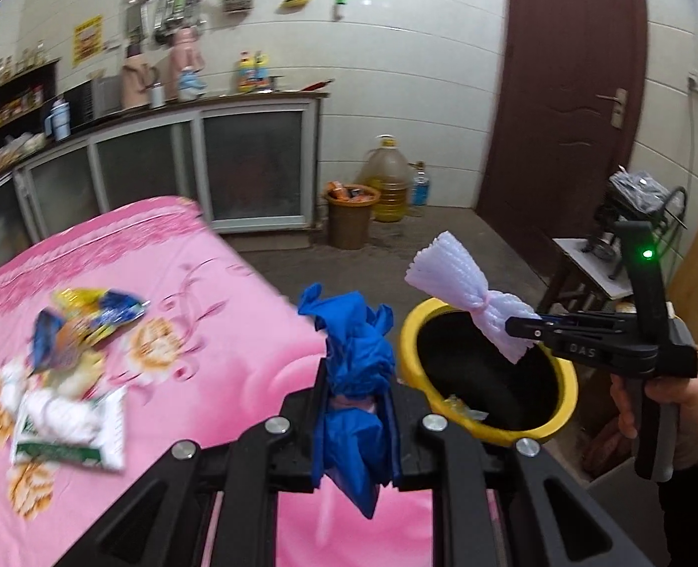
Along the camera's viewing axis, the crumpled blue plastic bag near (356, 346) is ten centimetres out.
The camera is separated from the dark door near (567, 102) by one hundred two centimetres.
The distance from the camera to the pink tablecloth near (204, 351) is thirty centimetres.
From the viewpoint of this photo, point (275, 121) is one hundred ten centimetres away.
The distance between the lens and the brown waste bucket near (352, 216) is one hundred forty centimetres.
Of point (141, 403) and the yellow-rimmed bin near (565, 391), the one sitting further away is the yellow-rimmed bin near (565, 391).
